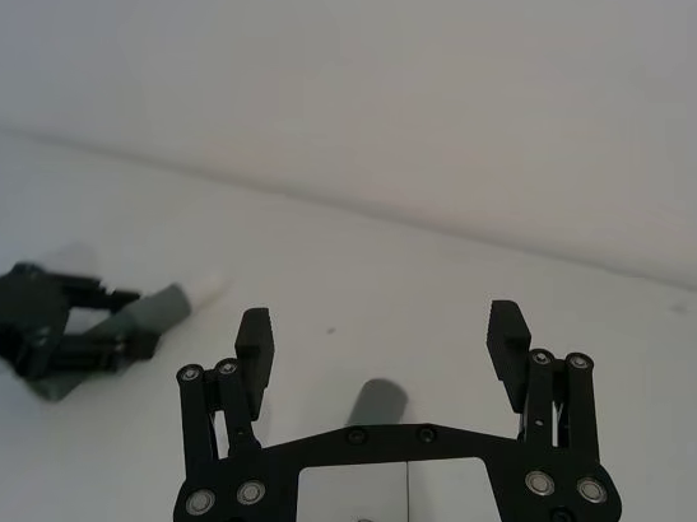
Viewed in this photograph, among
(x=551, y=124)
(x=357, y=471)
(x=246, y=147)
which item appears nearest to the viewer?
(x=357, y=471)

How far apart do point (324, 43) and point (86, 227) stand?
0.875ft

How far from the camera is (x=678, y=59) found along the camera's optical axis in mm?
322

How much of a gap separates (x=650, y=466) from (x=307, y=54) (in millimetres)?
378

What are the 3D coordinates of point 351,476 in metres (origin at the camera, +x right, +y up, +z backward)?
(0.001, -0.047, -0.108)

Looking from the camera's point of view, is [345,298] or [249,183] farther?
[249,183]

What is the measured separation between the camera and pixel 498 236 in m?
0.456

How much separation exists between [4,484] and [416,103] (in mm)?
372

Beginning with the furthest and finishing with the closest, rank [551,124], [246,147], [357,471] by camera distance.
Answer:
[246,147], [551,124], [357,471]

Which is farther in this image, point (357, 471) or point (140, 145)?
point (140, 145)

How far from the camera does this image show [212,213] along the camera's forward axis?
0.476 m

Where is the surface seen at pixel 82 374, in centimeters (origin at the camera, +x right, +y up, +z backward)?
(-16.4, -7.0, -31.1)

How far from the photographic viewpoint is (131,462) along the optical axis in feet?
0.911

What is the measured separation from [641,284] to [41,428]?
44.3cm

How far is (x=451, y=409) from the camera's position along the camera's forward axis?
0.306 m

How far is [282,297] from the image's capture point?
0.396 meters

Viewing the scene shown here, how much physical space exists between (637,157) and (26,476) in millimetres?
447

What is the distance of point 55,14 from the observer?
475 millimetres

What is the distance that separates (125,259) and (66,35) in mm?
240

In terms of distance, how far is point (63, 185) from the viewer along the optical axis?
0.511m

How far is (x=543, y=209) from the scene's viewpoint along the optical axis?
0.424 m

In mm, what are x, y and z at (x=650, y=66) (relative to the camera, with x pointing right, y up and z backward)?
(205, 132, -331)

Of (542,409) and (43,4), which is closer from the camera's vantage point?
(542,409)
